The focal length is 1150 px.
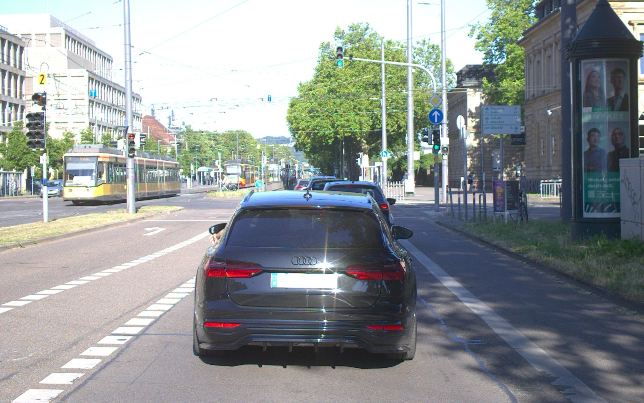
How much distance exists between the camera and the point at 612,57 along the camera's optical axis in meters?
24.6

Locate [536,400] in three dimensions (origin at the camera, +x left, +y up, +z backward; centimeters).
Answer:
(-155, -145, -825)

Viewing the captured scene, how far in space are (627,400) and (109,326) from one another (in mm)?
5686

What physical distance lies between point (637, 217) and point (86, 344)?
1443cm

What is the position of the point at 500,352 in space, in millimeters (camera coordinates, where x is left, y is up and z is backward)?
(-1659, -1416, -10551)

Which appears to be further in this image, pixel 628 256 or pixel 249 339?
pixel 628 256

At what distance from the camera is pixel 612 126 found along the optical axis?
971 inches

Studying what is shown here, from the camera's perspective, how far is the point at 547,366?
9770 millimetres

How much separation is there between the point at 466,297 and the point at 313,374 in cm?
646

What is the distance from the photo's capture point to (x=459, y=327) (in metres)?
12.2

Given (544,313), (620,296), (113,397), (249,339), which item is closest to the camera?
(113,397)

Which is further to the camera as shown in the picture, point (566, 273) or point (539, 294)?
point (566, 273)

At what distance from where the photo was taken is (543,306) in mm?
14370

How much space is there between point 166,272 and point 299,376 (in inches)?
382

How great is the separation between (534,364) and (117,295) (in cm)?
675

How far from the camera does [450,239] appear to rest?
28050 millimetres

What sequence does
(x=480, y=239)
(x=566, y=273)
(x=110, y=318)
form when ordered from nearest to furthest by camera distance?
(x=110, y=318)
(x=566, y=273)
(x=480, y=239)

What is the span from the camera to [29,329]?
38.0 ft

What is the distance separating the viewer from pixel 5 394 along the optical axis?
8.23 m

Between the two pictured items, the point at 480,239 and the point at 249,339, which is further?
the point at 480,239

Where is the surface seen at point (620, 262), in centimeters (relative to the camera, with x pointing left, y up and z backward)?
(-488, -104, -1863)

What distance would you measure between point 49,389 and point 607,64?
61.6 ft

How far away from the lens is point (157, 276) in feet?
58.4
